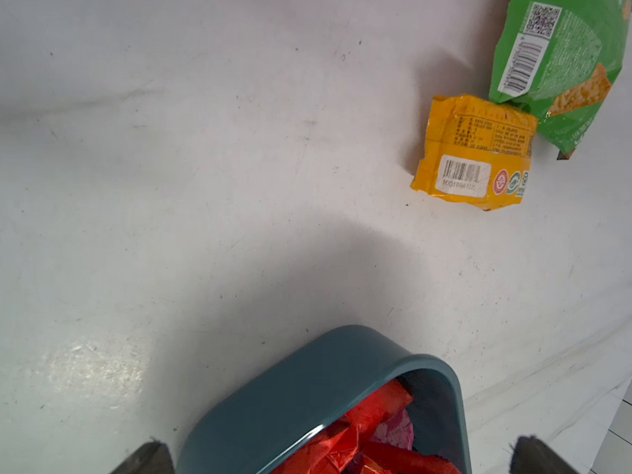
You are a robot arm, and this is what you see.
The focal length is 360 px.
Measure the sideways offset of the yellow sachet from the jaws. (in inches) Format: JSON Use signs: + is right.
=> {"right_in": 3.4}
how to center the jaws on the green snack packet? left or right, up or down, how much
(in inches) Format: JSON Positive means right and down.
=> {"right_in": 5.4, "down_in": -3.8}
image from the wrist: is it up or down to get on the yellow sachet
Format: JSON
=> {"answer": "up"}
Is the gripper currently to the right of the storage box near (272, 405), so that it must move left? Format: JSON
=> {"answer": true}
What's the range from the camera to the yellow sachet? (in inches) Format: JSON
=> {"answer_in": 8.1}
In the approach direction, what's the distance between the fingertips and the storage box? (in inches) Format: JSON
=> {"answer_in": 2.6}
